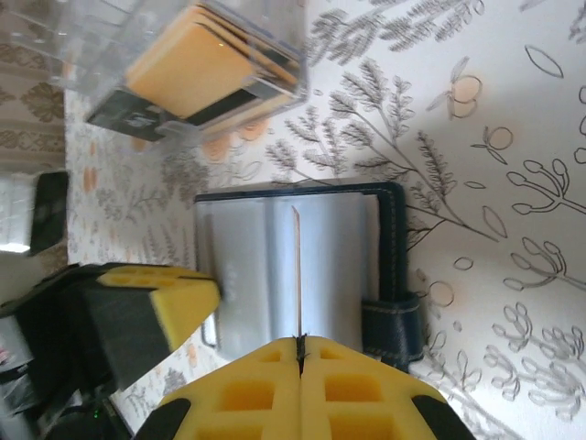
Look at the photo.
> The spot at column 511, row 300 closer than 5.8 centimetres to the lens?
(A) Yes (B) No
B
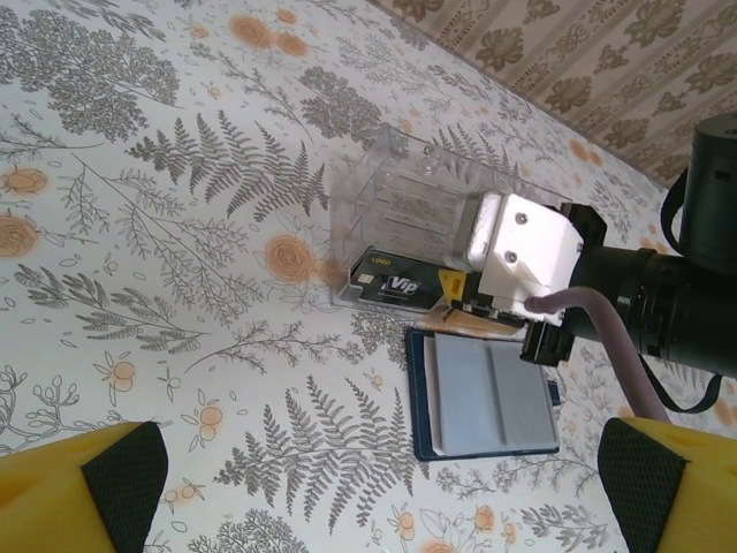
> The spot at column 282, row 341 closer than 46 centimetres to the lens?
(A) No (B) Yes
B
